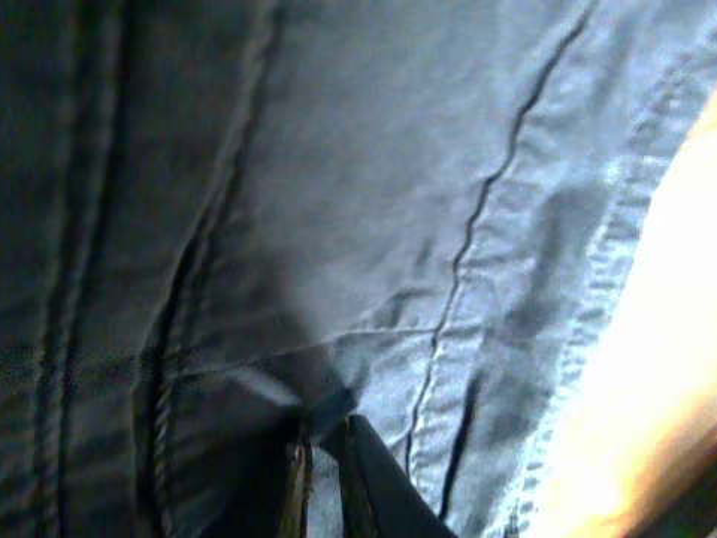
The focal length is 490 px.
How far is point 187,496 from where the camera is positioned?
9.6cm

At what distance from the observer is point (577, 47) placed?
11.3 cm

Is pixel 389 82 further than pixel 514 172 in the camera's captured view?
No

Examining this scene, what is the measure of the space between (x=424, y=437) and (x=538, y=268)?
0.054 metres

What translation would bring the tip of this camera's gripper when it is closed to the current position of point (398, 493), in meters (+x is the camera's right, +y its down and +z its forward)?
(0.013, -0.004, -0.029)

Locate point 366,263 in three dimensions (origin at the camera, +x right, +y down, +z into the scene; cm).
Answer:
(0.2, -0.1, 10.2)

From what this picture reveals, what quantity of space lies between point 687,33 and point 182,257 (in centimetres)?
13.9

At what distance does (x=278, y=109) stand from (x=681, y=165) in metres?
0.132

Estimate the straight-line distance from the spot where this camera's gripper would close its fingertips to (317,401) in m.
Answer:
0.013

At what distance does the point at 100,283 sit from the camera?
0.074 meters

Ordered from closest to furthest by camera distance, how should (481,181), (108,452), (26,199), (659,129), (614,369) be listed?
(26,199)
(108,452)
(481,181)
(659,129)
(614,369)

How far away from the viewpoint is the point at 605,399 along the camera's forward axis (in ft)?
0.609

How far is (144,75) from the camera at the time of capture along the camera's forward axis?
0.066 meters

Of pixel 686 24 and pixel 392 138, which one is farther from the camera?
pixel 686 24

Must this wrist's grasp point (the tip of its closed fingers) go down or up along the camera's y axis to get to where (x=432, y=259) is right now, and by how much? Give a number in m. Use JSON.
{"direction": "up", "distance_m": 0.036}

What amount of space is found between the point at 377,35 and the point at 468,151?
1.34 inches

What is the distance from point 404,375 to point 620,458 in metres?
0.152

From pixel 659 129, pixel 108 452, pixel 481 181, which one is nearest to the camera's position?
pixel 108 452

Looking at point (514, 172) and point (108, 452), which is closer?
point (108, 452)

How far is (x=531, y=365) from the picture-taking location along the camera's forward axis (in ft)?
0.478

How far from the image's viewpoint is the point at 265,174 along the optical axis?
8.3 centimetres

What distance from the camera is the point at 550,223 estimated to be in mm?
129

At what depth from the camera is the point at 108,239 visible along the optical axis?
0.072 metres

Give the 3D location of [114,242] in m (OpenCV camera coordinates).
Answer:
(-0.038, -0.004, 0.072)

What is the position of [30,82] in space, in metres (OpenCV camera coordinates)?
(-0.043, -0.024, 0.060)

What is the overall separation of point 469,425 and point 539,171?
0.235ft

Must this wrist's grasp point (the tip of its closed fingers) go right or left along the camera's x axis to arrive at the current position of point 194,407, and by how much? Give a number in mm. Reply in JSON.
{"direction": "left", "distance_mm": 24}
